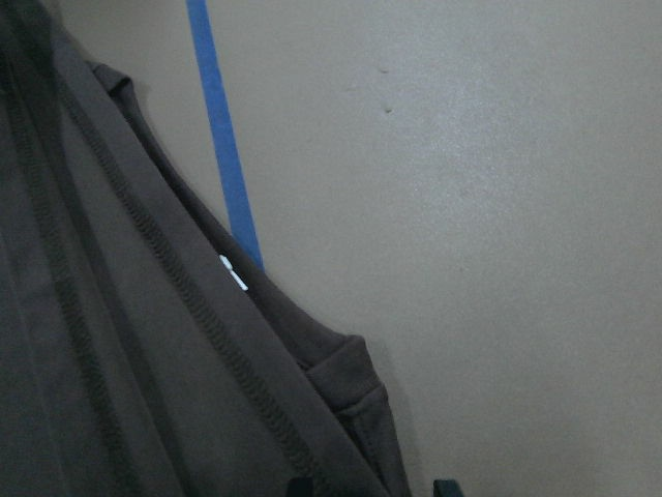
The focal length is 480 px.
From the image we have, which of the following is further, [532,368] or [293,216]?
[293,216]

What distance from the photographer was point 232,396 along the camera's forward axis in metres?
0.175

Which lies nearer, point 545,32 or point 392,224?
point 392,224

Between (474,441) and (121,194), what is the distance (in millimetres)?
175

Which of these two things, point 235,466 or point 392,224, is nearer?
point 235,466

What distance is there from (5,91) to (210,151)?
0.107 meters

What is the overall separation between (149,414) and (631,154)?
0.694 feet

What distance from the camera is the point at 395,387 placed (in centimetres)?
17.1

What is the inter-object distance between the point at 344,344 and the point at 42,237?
0.136 m

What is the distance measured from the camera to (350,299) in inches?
7.28

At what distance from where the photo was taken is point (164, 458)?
0.170m

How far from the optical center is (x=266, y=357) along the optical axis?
0.577 ft

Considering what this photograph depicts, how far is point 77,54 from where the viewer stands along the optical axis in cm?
24.1

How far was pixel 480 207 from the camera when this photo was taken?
0.191 meters

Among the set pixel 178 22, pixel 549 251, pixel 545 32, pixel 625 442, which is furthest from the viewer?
pixel 178 22

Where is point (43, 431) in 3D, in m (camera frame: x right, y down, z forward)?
(-0.108, 0.069, 0.179)

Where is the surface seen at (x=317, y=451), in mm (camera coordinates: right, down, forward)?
(-5, 69, 162)

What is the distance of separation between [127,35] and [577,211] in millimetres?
233

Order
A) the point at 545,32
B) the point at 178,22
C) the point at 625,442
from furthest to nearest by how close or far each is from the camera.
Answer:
the point at 178,22 > the point at 545,32 > the point at 625,442

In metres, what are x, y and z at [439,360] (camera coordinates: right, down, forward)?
(0.039, 0.041, 0.173)

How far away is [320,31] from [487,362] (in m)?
0.171

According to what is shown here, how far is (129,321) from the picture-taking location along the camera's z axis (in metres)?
0.193

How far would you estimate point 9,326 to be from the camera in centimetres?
19.2
